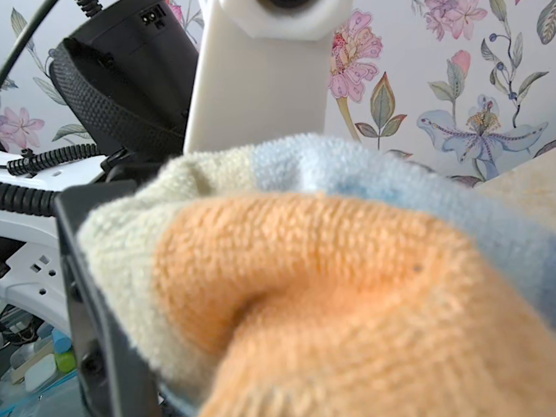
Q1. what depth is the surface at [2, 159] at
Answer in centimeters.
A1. 31.9 cm.

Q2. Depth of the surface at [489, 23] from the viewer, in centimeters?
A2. 63.2 cm.

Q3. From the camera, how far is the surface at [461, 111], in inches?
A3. 27.1 in.

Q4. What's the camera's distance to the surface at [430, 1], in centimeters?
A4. 62.1 cm.

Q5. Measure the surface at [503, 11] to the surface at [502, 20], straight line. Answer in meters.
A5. 0.013 m.

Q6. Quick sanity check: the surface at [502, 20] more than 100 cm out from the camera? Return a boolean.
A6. False

